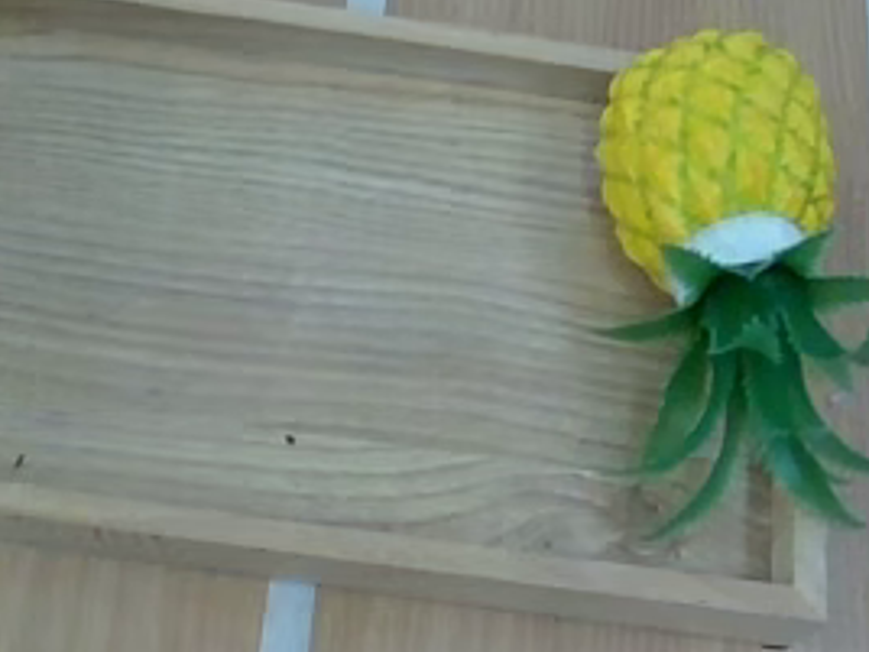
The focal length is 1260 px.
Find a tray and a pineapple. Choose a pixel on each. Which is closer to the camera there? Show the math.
Tray: at (154, 296), depth ≈ 33.5 cm
Pineapple: at (721, 160), depth ≈ 29.7 cm
Compare the depths: 29.7 < 33.5
Closer to the camera: pineapple
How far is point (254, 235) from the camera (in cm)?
34.4
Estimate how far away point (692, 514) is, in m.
0.32
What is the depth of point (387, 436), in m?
0.33
